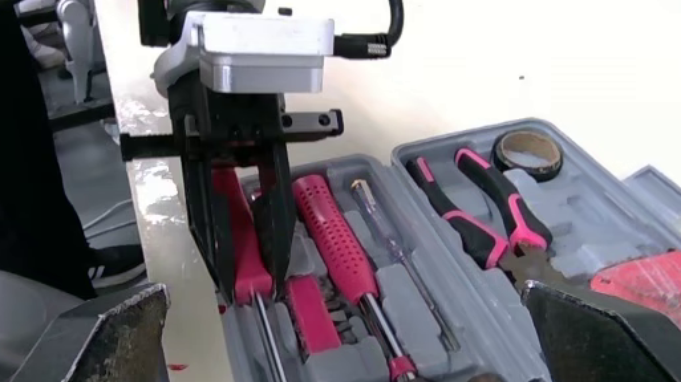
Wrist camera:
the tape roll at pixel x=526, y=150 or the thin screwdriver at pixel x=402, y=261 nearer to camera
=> thin screwdriver
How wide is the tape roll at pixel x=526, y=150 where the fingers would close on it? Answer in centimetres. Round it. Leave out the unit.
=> 4
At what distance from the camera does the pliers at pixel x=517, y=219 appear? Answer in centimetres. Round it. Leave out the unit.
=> 29
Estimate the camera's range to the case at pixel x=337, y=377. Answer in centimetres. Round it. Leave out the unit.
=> 23
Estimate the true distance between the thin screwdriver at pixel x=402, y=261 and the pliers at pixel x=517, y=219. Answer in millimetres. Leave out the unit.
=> 69
